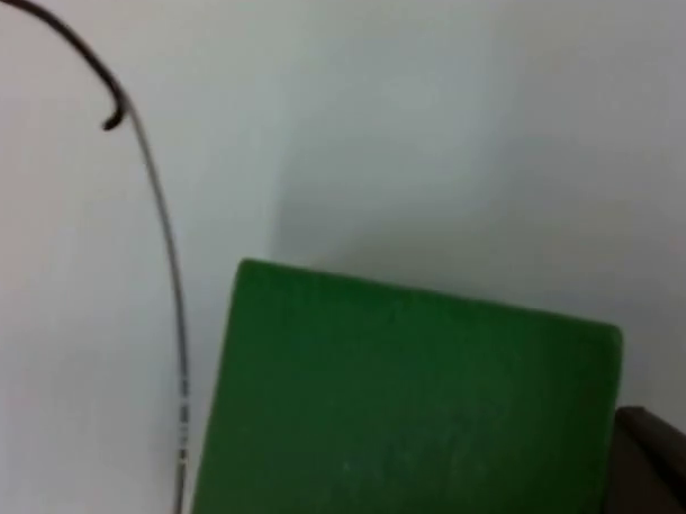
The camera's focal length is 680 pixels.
Depth estimate for point x=27, y=190, please. Give it in millimeters.
Answer: 150
Which object, point x=679, y=475 or point x=415, y=86, has more distance to the camera?
Answer: point x=415, y=86
In this image, which is closer: point x=548, y=474 or point x=78, y=315?
Answer: point x=548, y=474
How far from the camera would you say point x=255, y=48 is (millimeters)?
Answer: 149
camera to point x=110, y=370 distance pls
Give it in millimeters.
Answer: 145
